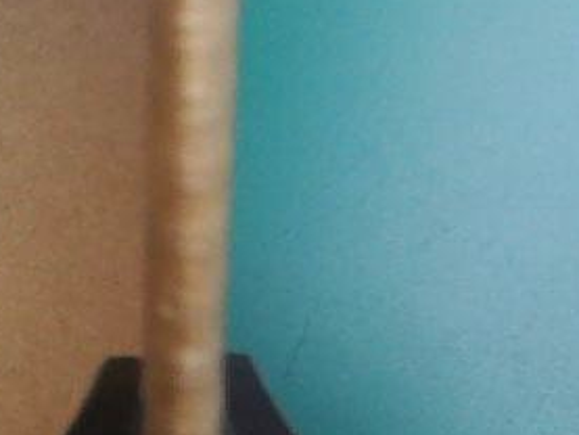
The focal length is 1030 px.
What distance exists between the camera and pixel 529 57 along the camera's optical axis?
16.89 inches

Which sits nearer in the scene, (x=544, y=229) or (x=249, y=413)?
(x=249, y=413)

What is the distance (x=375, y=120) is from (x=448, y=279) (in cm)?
7.3

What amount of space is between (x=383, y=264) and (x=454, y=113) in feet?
0.225

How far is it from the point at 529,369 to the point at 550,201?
0.212 feet

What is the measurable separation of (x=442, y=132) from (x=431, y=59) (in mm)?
33

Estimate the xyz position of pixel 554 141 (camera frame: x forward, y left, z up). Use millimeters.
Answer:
(418, -102, 30)

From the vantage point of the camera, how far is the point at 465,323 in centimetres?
40.2

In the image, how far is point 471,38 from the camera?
0.436 m

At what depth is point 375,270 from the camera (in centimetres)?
41.4

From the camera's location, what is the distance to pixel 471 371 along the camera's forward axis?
0.397 metres

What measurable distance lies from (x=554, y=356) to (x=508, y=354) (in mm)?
16

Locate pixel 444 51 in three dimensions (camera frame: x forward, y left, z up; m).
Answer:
(0.436, -0.064, 0.069)

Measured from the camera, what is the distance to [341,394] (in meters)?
0.401

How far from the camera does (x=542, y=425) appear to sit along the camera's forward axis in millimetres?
387

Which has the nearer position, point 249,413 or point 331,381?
point 249,413

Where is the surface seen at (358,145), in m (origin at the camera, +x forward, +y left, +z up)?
(0.430, -0.028, 0.030)

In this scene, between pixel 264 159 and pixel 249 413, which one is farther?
pixel 264 159

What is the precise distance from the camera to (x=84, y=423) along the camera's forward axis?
0.100 meters

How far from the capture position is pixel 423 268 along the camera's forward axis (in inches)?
16.18

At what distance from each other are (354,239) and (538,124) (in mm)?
85
